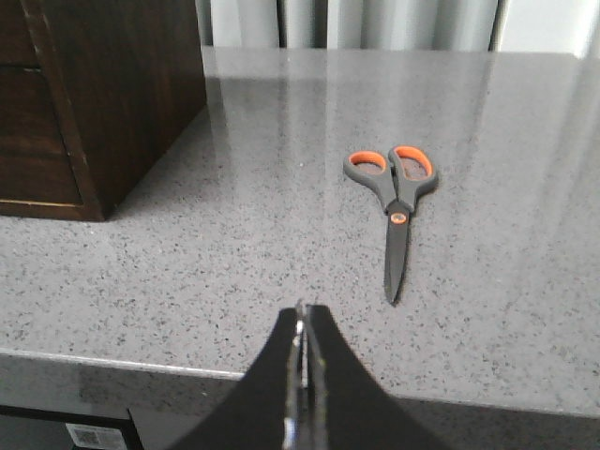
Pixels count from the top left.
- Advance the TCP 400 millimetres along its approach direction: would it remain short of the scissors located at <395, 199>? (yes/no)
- No
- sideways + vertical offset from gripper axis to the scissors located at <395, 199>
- 74 millimetres right and 43 millimetres down
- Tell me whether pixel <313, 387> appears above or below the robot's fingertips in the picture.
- Below
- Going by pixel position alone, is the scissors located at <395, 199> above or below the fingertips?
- Above
